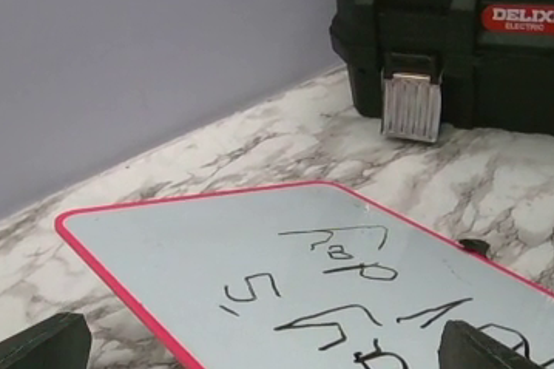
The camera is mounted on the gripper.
**Question:** Is the gap between the fingertips and the board at (303, 298) smaller than 500 millimetres? Write 1 for yes and 0 for no.
**Answer:** 1

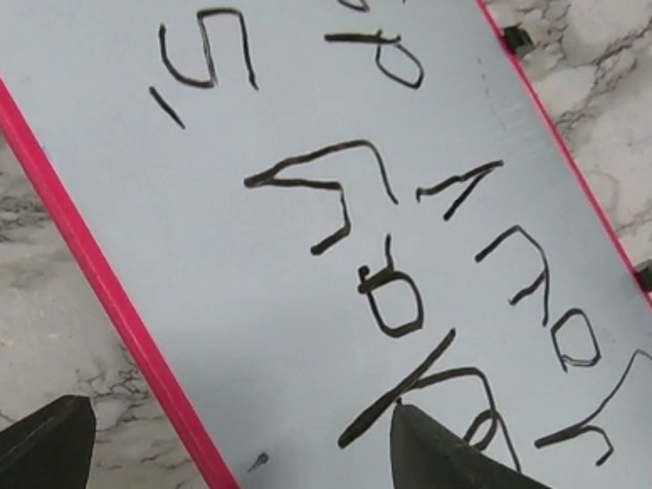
**Question:** Is the gap between the fingertips and the board at (326, 212) smaller than 52 millimetres? Write 1 for yes and 0 for no.
**Answer:** 0

